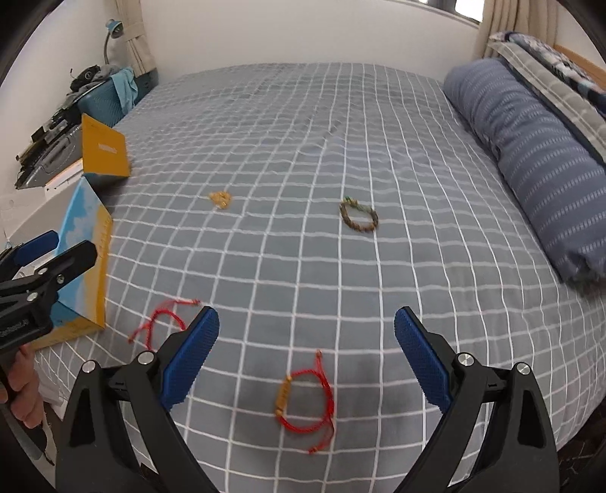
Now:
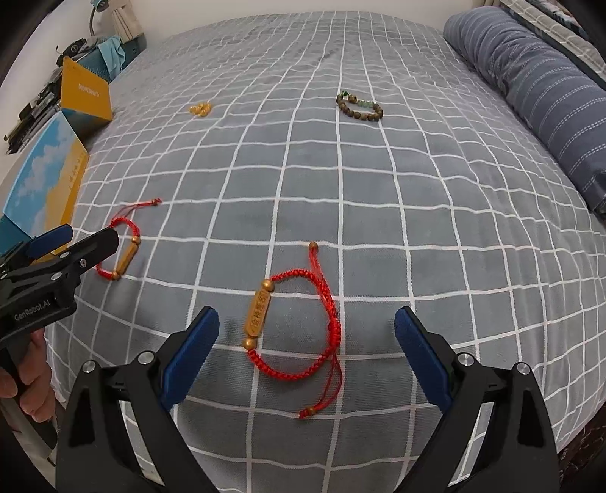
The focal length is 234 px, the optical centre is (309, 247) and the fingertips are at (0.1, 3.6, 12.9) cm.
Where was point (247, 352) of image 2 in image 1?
[277, 416]
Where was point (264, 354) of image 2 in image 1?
[287, 417]
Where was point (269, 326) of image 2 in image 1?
[290, 401]
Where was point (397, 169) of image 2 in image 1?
[383, 286]
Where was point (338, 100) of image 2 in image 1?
[341, 208]
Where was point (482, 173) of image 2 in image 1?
[455, 276]
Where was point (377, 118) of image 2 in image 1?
[373, 227]
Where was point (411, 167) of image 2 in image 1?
[395, 282]
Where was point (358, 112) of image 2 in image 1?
[357, 222]
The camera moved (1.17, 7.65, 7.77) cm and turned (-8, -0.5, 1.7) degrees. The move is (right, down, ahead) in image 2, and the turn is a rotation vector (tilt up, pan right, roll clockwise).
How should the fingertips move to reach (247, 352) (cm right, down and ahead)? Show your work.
Match in image 1: (277, 416)
Lens distortion: noticeable, but triangulation still works here
With the camera's turn undone = (277, 416) rotated by (8, 0.5, -1.7) degrees = (286, 371)
Parallax in x = 286 - 247 = 39 px
Pixels from centre = 286 - 309 = -23 px
Depth = (focal length * move right - pixels from centre * move ahead) / parallax = (234 * 1.17 - (-23) * 7.77) / 39 = (273.78 - (-178.71)) / 39 = 452.49 / 39 = 11.6 cm
Right of the camera: about -3.4 cm
Down from the camera: about 5.8 cm
Offset = (right, down, depth) - fingertips = (-3.4, 5.8, 11.6) - (0.1, 3.6, 12.9) = (-3.5, 2.2, -1.3) cm
Would closing now pinch that exact spot? maybe
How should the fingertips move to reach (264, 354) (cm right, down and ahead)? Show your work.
Match in image 1: (287, 417)
Lens distortion: noticeable, but triangulation still works here
With the camera's turn undone = (287, 417) rotated by (8, 0.5, -1.7) degrees = (295, 372)
Parallax in x = 295 - 264 = 31 px
Pixels from centre = 295 - 309 = -14 px
Depth = (focal length * move right - pixels from centre * move ahead) / parallax = (234 * 1.17 - (-14) * 7.77) / 31 = (273.78 - (-108.78)) / 31 = 382.56 / 31 = 12.3 cm
Right of the camera: about -2.6 cm
Down from the camera: about 6.2 cm
Offset = (right, down, depth) - fingertips = (-2.6, 6.2, 12.3) - (0.1, 3.6, 12.9) = (-2.7, 2.6, -0.6) cm
Would closing now pinch that exact spot? no
